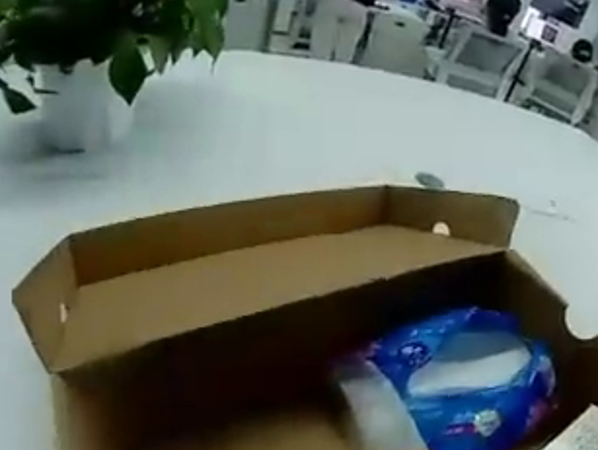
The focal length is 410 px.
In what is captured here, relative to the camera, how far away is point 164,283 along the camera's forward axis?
0.264 meters

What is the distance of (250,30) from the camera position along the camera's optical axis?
2.833 m

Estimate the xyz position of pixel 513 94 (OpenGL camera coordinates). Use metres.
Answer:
(1.728, 1.189, -3.059)

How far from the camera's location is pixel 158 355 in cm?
18.0

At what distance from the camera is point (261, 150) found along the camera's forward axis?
529 millimetres

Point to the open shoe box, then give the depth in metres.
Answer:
[193, 425], 0.220 metres

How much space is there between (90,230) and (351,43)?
269.6 cm

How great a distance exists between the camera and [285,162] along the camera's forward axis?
1.677 feet

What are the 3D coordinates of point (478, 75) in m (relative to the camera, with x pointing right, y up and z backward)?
(1.042, 0.981, -2.289)

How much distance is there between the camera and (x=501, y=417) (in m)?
0.190

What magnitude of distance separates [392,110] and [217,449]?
663mm

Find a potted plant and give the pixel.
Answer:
(96, 16)

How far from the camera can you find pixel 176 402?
20.2cm

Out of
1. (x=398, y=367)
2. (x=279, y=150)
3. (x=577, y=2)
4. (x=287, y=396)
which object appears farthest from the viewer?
(x=577, y=2)

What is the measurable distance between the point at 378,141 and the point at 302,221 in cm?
29.1

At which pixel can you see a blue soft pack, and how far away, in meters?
(452,386), 0.204 meters

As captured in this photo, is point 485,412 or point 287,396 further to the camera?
point 287,396

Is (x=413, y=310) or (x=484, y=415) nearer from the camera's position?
(x=484, y=415)

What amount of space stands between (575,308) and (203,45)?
0.551 metres

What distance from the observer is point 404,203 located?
0.377 metres
